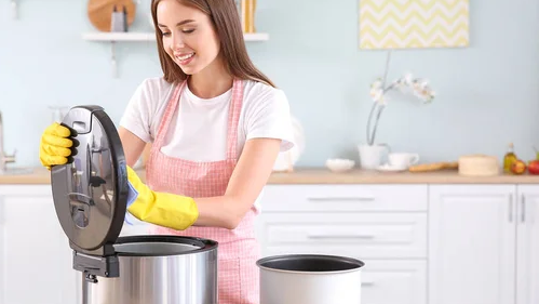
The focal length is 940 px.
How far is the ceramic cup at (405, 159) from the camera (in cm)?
441.0
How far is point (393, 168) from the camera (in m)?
4.40
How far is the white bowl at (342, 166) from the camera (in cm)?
440.6
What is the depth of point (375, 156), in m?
4.53
